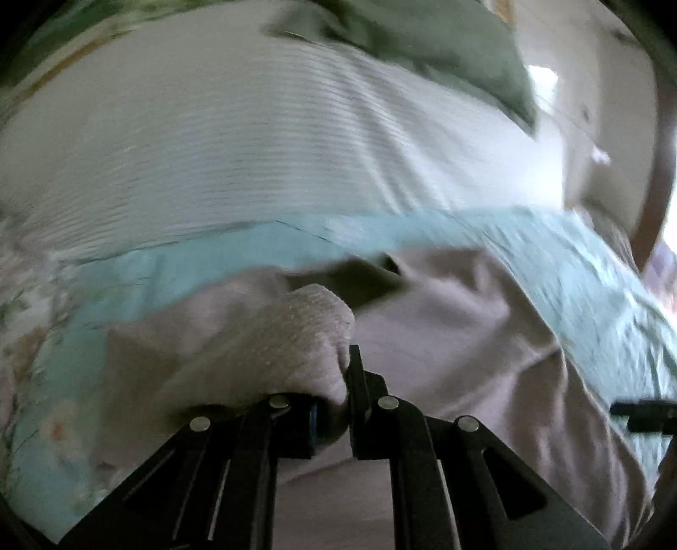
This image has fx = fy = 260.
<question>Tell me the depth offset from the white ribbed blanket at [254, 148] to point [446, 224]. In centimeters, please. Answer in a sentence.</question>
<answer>Along the optical axis, point [446, 224] is offset behind the white ribbed blanket at [254, 148] by 15.9 centimetres.</answer>
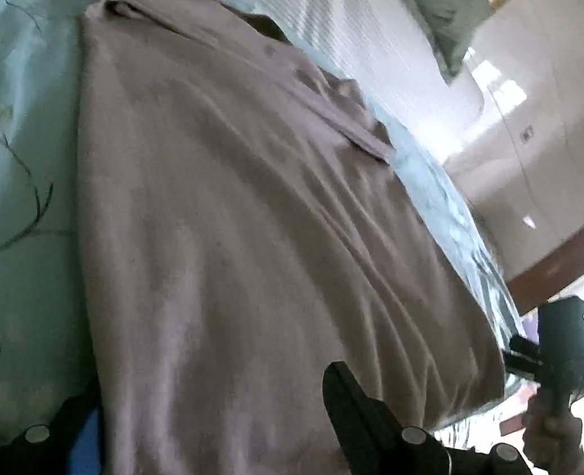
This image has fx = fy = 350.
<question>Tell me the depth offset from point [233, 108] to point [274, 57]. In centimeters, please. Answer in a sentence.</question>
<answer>Along the optical axis, point [274, 57] is offset behind point [233, 108] by 14.1 centimetres.</answer>
